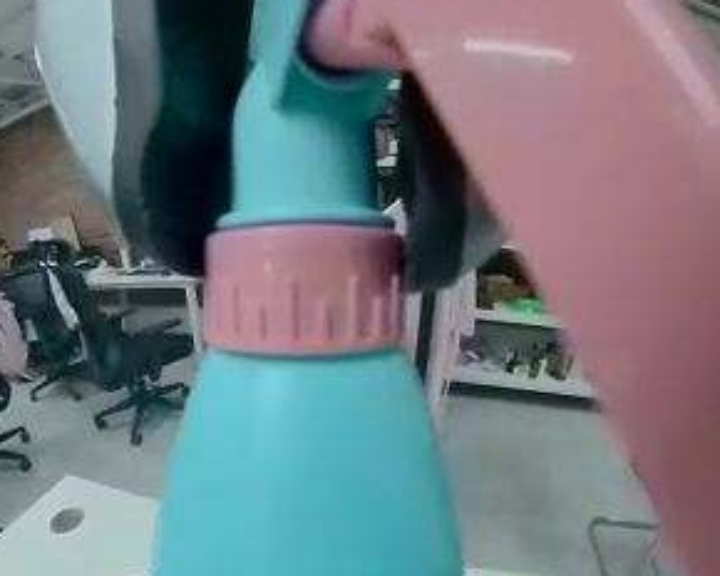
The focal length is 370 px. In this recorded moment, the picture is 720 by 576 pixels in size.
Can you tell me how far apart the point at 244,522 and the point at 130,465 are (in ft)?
6.95

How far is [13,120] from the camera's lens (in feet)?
10.02

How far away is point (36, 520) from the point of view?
0.39 m

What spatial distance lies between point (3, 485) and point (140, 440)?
83.7 centimetres

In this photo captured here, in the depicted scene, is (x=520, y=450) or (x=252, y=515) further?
(x=520, y=450)

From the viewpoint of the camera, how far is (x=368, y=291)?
0.05 m

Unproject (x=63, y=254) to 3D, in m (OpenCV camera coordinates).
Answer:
(-1.552, -0.272, 1.687)

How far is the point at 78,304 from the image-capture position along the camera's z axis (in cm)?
168.4

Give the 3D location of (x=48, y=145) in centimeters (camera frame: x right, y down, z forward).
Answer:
(-310.7, -171.7, 320.5)

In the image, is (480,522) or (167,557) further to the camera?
(480,522)

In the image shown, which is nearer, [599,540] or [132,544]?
[132,544]

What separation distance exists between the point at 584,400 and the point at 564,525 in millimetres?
1308

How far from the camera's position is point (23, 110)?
3.02m

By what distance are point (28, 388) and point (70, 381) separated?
1.714 feet

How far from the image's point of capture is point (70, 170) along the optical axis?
3229 mm

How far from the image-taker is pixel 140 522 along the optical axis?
1.425ft

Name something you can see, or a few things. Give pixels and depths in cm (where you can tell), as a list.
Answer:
- pink ribbed collar [304,286]: 5.1 cm
- pink trigger lever [626,261]

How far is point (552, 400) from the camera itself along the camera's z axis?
242.7 centimetres
